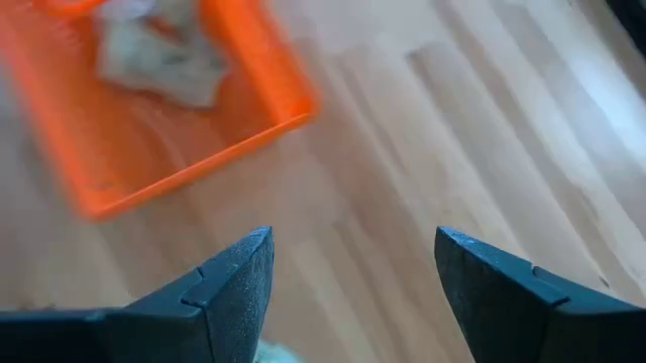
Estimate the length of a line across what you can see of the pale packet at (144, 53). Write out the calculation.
True span ≈ 6.6 cm
Opposite edges: (99, 53), (219, 53)
Span in the image = 219 - 99 = 120 px
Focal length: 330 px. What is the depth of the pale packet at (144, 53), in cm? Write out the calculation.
Distance from the camera = focal length × true span / span in the image = 330 × 6.6 / 120 = 18.1 cm
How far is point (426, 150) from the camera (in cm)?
22.5
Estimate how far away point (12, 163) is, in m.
0.183
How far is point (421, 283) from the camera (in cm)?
20.9
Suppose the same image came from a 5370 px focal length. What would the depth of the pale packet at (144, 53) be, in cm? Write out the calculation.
Distance from the camera = focal length × true span / span in the image = 5370 × 6.6 / 120 = 295.4 cm
